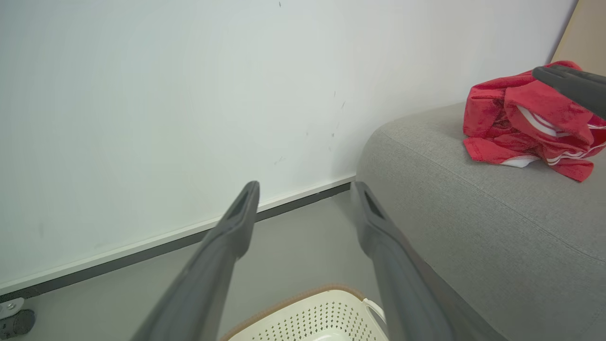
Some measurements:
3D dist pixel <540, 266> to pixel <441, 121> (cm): 37
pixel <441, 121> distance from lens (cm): 57
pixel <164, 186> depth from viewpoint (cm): 56
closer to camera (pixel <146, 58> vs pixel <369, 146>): pixel <146, 58>
